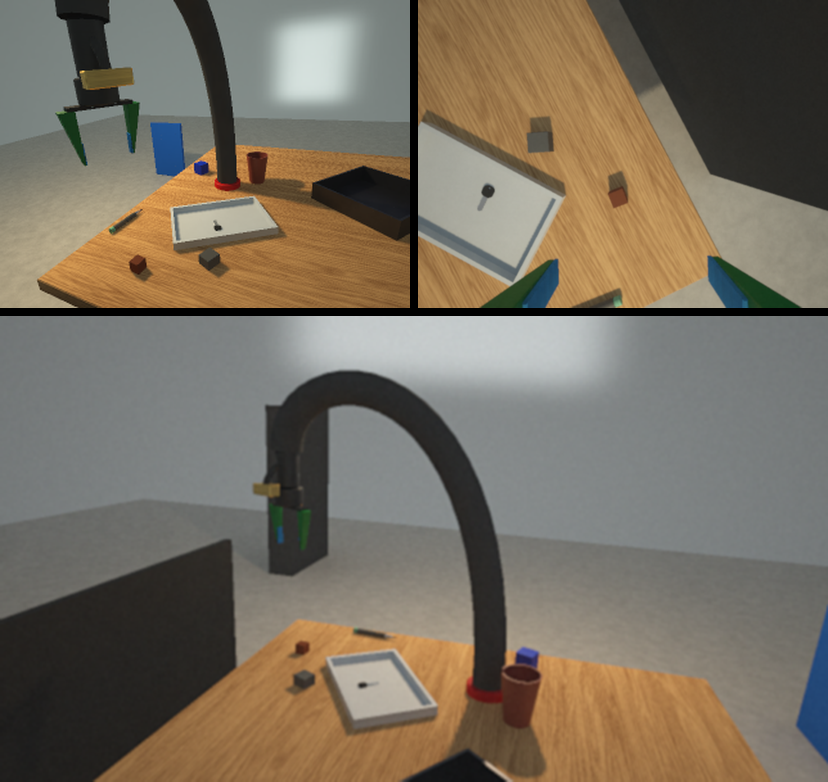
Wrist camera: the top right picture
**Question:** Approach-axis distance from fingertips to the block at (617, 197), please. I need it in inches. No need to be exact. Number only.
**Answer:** 9

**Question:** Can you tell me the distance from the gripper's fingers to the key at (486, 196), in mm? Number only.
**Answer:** 341

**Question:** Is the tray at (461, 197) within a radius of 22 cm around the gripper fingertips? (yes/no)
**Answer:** No

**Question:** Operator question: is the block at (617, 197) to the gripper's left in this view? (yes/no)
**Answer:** Yes

